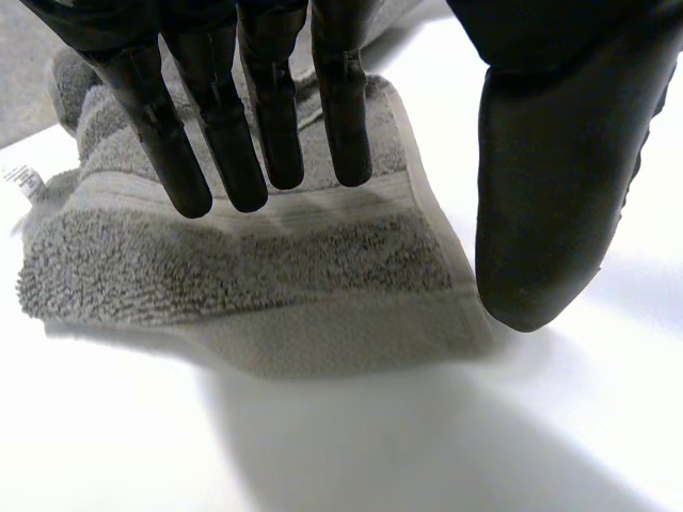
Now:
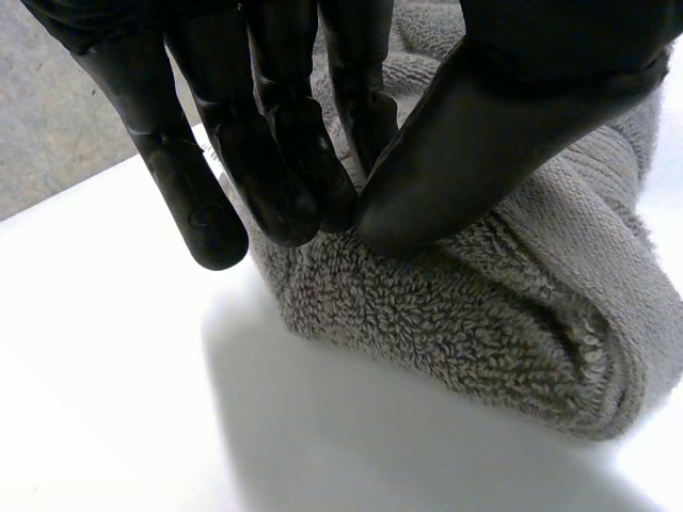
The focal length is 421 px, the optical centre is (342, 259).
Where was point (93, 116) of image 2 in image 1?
out of view
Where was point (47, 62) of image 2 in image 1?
out of view
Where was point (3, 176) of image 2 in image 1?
out of view
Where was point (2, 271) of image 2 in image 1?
out of view
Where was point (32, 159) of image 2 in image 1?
out of view
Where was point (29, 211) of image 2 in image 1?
out of view
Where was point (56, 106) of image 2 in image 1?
out of view
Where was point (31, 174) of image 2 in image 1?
out of view
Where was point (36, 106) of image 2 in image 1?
out of view
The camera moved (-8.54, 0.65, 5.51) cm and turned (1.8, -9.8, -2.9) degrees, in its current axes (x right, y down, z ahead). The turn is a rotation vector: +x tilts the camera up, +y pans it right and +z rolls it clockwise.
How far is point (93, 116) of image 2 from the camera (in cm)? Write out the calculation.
Same point in image 1: out of view, so can't triangulate
Depth ≈ 60.3 cm
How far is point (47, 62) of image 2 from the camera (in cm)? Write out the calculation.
Same point in image 1: out of view, so can't triangulate
Depth ≈ 55.9 cm
